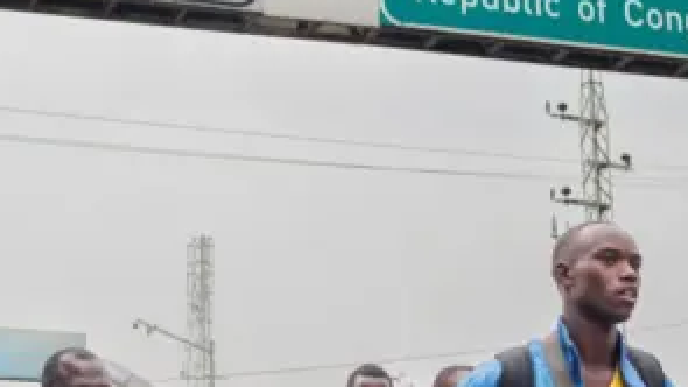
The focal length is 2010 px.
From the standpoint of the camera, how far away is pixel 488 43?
1234 centimetres

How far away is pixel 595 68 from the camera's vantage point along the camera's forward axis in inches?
503

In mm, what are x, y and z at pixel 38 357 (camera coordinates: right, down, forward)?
(-4755, 2564, 31616)

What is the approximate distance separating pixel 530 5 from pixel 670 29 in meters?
1.01

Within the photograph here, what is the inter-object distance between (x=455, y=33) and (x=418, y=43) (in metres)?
0.26

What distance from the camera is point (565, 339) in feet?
18.2

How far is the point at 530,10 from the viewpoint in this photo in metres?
12.3

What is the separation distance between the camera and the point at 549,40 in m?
12.4

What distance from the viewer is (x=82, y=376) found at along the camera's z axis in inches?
273

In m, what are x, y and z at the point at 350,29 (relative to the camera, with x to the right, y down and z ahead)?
(0.04, -0.99, 12.13)

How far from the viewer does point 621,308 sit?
18.1ft

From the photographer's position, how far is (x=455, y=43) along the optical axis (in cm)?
1236

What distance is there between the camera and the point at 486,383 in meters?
5.40

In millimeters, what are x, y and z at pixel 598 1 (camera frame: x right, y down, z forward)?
(1586, -1201, 12528)

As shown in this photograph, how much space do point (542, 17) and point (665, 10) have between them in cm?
91
